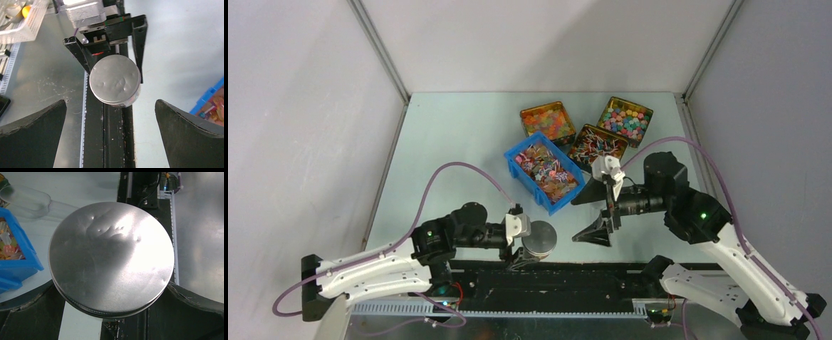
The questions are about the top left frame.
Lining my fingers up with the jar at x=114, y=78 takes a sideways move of eight millimetres to the right.
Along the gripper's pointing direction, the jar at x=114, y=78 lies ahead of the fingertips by seventy-nine millimetres.
